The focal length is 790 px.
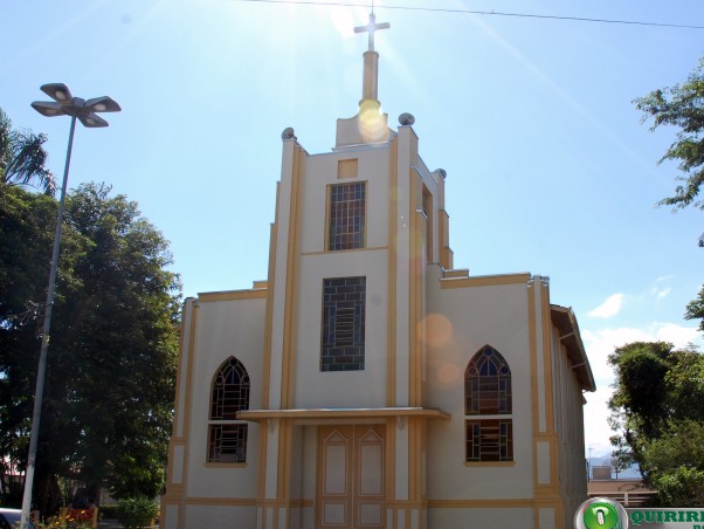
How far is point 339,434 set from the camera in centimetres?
1977

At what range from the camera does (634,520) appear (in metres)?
6.11

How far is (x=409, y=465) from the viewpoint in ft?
59.0

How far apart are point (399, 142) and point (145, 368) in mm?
11497

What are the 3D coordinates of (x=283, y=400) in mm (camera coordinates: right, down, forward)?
(-1691, 3372, 19541)

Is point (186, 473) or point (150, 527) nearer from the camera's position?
point (186, 473)

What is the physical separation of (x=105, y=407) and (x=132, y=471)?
3760 mm

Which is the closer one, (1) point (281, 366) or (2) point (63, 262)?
(1) point (281, 366)

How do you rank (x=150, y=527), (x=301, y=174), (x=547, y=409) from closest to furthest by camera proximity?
(x=547, y=409) → (x=301, y=174) → (x=150, y=527)

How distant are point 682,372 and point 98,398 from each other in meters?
28.3

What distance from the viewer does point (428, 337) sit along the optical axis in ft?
65.3

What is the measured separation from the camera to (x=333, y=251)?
814 inches

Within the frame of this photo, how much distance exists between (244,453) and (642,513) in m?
15.3

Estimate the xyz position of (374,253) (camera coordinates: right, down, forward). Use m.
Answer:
(0.59, -0.29, 20.27)

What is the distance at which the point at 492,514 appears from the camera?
1796 centimetres

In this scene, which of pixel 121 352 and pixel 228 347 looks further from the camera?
pixel 121 352

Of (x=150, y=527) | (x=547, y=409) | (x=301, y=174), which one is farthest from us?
(x=150, y=527)

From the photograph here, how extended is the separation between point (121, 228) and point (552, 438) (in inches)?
656

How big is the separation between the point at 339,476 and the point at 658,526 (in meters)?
14.0

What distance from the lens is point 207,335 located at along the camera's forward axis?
70.8 ft

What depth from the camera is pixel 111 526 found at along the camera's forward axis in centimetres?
3131

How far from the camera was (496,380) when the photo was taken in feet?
62.2

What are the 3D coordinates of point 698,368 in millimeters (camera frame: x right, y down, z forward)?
(16009, 4778, 36105)
